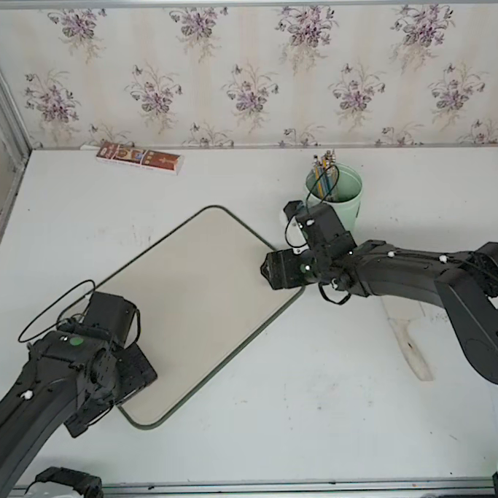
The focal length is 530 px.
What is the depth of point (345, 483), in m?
0.808
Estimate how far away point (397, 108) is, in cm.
120.3
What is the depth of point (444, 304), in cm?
56.9
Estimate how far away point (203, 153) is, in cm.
124.8
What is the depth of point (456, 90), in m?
1.179
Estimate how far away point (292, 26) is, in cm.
105.6
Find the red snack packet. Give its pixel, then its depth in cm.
(109, 152), 120.5 cm
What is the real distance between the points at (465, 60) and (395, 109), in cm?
17.6
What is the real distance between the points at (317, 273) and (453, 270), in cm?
29.9
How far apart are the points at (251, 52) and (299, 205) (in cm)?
36.5
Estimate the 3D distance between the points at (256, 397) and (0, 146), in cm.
78.3
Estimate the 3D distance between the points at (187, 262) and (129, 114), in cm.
38.3
